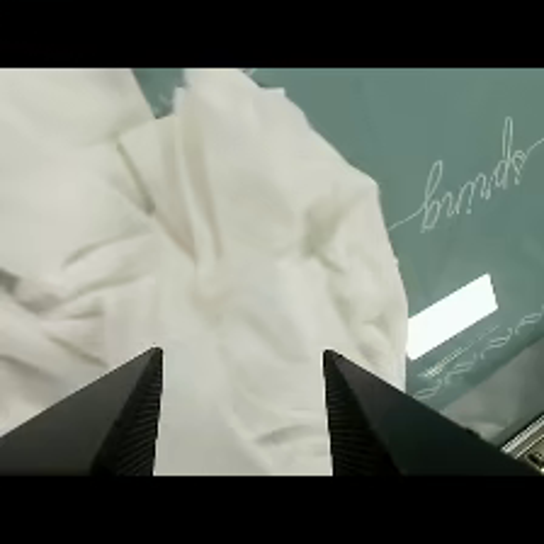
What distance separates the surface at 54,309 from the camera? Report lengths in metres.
0.288
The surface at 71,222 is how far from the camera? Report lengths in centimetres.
28.5
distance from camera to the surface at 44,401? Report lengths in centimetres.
29.3
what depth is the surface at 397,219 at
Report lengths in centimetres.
36.7
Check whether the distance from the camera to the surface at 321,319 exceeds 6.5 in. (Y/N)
Y.
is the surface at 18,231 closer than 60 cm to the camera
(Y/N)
Y.
